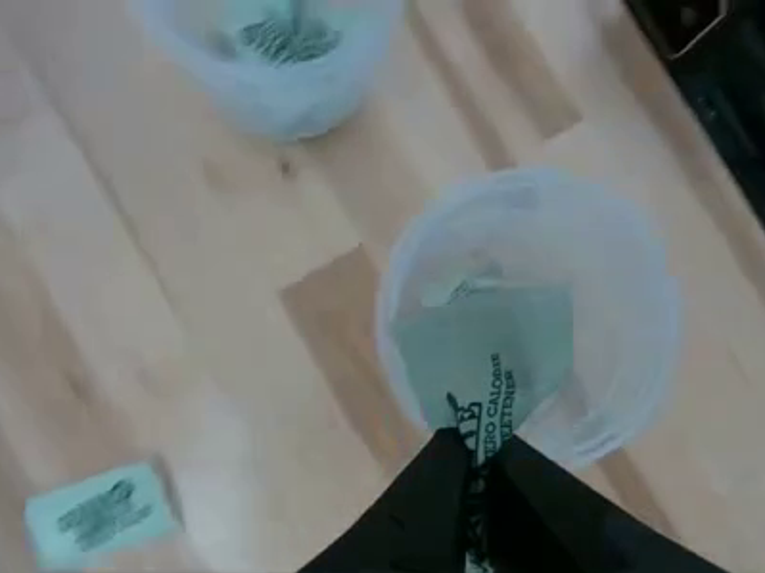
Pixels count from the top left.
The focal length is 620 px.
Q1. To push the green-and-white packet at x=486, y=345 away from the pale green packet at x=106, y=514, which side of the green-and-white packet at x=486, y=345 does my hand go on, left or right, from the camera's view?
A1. Left

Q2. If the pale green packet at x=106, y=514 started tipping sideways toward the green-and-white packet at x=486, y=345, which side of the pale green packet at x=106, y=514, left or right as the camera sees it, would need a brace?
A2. Right

